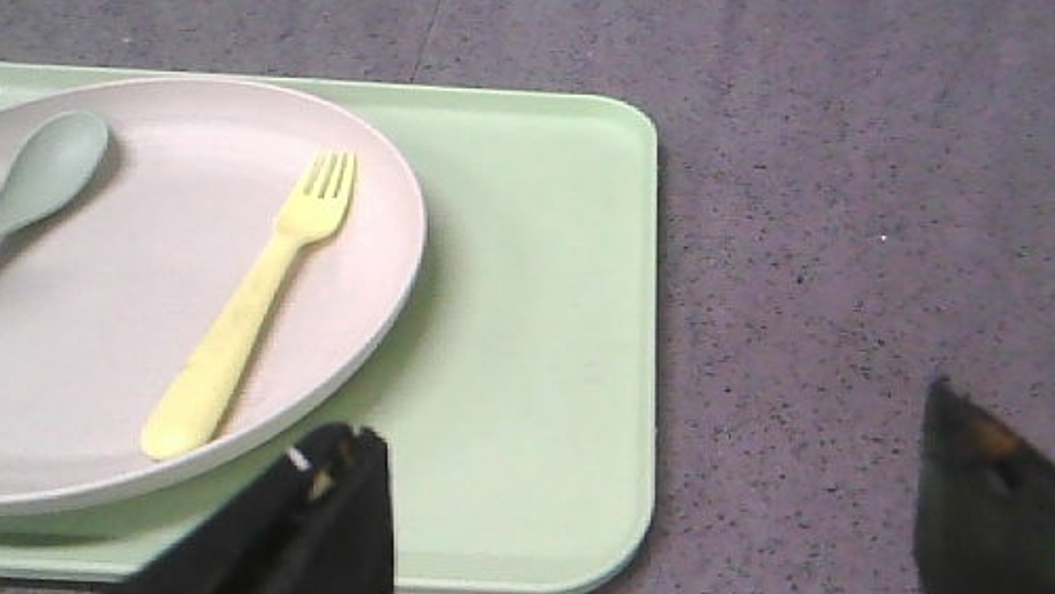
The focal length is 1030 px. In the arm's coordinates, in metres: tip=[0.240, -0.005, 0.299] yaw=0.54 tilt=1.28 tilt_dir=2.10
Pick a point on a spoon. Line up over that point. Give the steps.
Spoon: pixel (60, 154)
Going straight down, the gripper lands: below the image
Error right in the image: about -0.241 m
Error up in the image: about 0.292 m
Image right, in the arm's axes = (cos(yaw), sin(yaw)) = (cos(0.54), sin(0.54)) = (0.858, 0.514)
Image up, in the arm's axes = (-sin(yaw), cos(yaw)) = (-0.514, 0.858)
Move = error right * image right + error up * image up = -0.241 * (0.858, 0.514) + 0.292 * (-0.514, 0.858) = (-0.357, 0.127) m
Goal = tip + move = (0.240, -0.005) + (-0.357, 0.127) = (-0.117, 0.122) m
Distance to move = sqrt((-0.357)^2 + 0.127^2) = 0.379 m
Already lined up (within 0.02 m)? 0.379 >= 0.02, so no
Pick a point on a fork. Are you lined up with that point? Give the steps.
Fork: pixel (182, 424)
Going straight down, the gripper lands: below the image
Error right in the image: about -0.150 m
Error up in the image: about 0.160 m
Image right, in the arm's axes = (cos(yaw), sin(yaw)) = (cos(0.54), sin(0.54)) = (0.858, 0.514)
Image up, in the arm's axes = (-sin(yaw), cos(yaw)) = (-0.514, 0.858)
Move = error right * image right + error up * image up = -0.150 * (0.858, 0.514) + 0.160 * (-0.514, 0.858) = (-0.211, 0.060) m
Goal = tip + move = (0.240, -0.005) + (-0.211, 0.060) = (0.029, 0.055) m
Distance to move = sqrt((-0.211)^2 + 0.060^2) = 0.219 m
Lined up (within 0.02 m)? 0.219 >= 0.02, so no
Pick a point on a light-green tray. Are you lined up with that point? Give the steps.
Light-green tray: pixel (504, 388)
Going straight down, the gripper lands: below the image
Error right in the image: about -0.047 m
Error up in the image: about 0.183 m
Image right, in the arm's axes = (cos(yaw), sin(yaw)) = (cos(0.54), sin(0.54)) = (0.858, 0.514)
Image up, in the arm's axes = (-sin(yaw), cos(yaw)) = (-0.514, 0.858)
Move = error right * image right + error up * image up = -0.047 * (0.858, 0.514) + 0.183 * (-0.514, 0.858) = (-0.134, 0.133) m
Goal = tip + move = (0.240, -0.005) + (-0.134, 0.133) = (0.106, 0.128) m
Distance to move = sqrt((-0.134)^2 + 0.133^2) = 0.189 m
Lined up (within 0.02 m)? 0.189 >= 0.02, so no
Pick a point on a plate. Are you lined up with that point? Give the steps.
Plate: pixel (89, 308)
Going straight down, the gripper lands: below the image
Error right in the image: about -0.205 m
Error up in the image: about 0.217 m
Image right, in the arm's axes = (cos(yaw), sin(yaw)) = (cos(0.54), sin(0.54)) = (0.858, 0.514)
Image up, in the arm's axes = (-sin(yaw), cos(yaw)) = (-0.514, 0.858)
Move = error right * image right + error up * image up = -0.205 * (0.858, 0.514) + 0.217 * (-0.514, 0.858) = (-0.287, 0.081) m
Goal = tip + move = (0.240, -0.005) + (-0.287, 0.081) = (-0.047, 0.076) m
Distance to move = sqrt((-0.287)^2 + 0.081^2) = 0.298 m
Lined up (within 0.02 m)? 0.298 >= 0.02, so no
